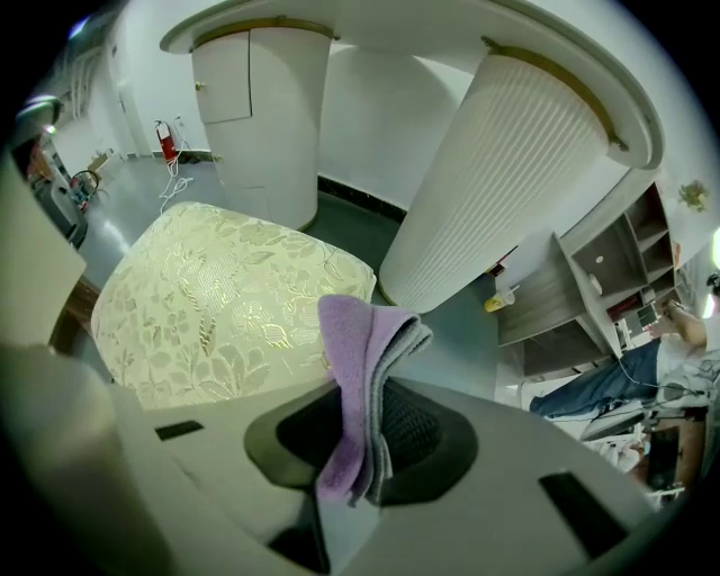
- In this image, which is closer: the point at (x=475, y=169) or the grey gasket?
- no grey gasket visible
- Under 20 cm from the camera, the point at (x=361, y=439)? Return a boolean.
- true
